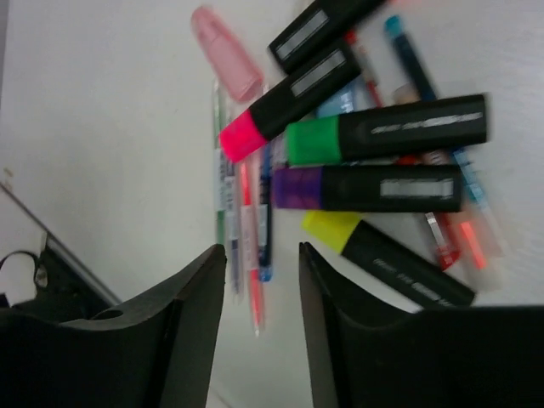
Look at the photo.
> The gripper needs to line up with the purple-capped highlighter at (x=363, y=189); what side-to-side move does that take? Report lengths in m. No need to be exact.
0.05 m to the right
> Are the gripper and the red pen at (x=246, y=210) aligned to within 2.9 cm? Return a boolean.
False
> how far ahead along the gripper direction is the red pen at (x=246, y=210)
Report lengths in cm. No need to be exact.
8 cm
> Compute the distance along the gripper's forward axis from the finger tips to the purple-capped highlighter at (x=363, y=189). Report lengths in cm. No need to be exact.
4 cm
